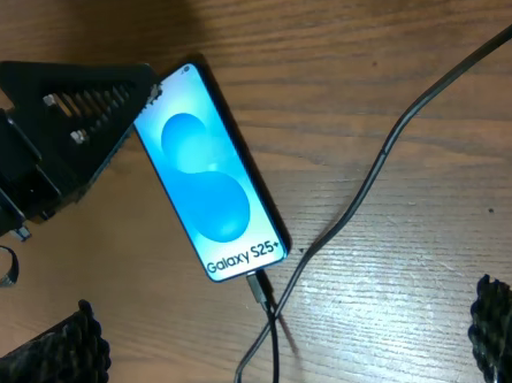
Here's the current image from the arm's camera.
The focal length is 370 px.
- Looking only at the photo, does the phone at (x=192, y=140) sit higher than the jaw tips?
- yes
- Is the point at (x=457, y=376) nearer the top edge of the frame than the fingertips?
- no
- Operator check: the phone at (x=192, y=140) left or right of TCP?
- left
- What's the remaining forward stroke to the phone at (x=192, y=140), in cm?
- 19.3 centimetres
